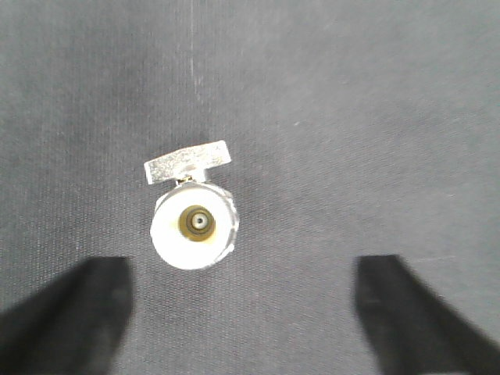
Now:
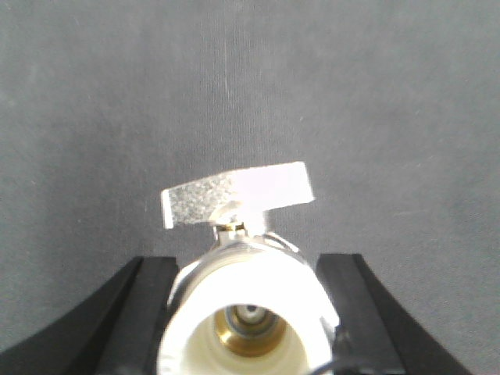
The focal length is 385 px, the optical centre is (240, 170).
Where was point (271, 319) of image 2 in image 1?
moved
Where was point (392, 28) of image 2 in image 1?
out of view
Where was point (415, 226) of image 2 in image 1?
[422, 275]
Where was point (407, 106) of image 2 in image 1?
[425, 109]
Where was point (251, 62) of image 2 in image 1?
[210, 39]
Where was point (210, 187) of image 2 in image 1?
moved
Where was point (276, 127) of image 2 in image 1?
[246, 138]
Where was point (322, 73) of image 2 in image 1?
[311, 57]
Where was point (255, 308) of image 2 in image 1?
moved
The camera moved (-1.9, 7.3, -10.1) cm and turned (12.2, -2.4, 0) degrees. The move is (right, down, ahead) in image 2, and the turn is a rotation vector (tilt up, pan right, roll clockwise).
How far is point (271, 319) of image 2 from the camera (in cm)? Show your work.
In image 1: it moved, so can't triangulate
Depth ≈ 11.9 cm
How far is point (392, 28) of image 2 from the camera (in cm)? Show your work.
In image 1: out of view, so can't triangulate
Depth ≈ 37.9 cm
